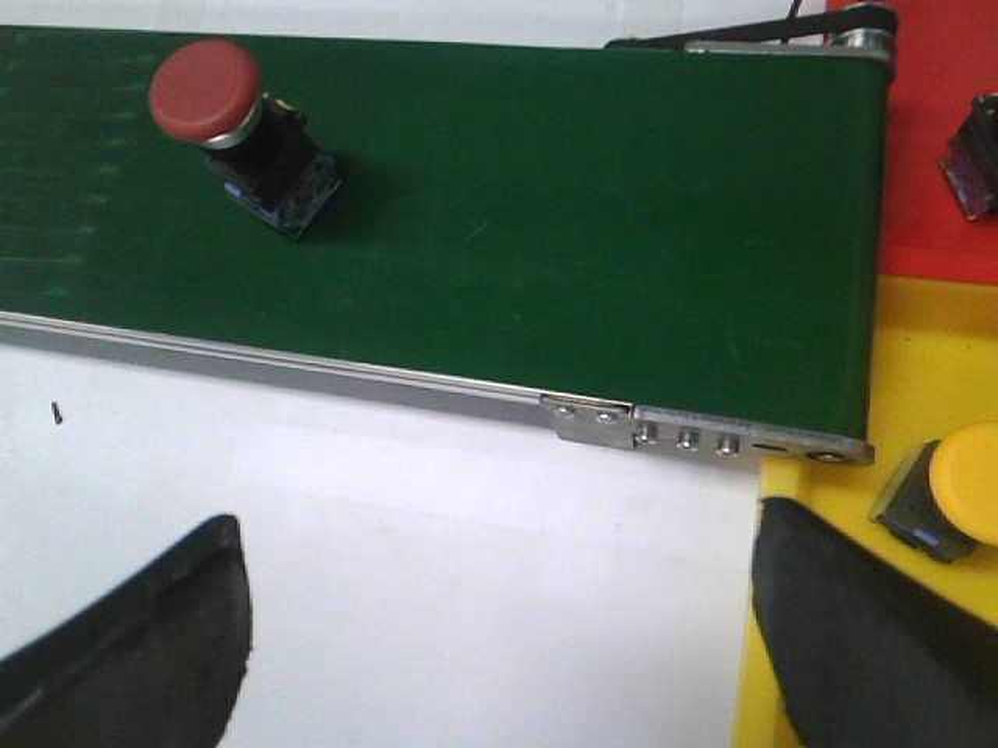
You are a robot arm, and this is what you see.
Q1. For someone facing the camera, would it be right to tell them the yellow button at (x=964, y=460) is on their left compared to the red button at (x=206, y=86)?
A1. Yes.

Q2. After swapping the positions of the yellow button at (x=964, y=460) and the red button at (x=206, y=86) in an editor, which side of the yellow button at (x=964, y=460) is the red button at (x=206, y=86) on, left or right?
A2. Right.

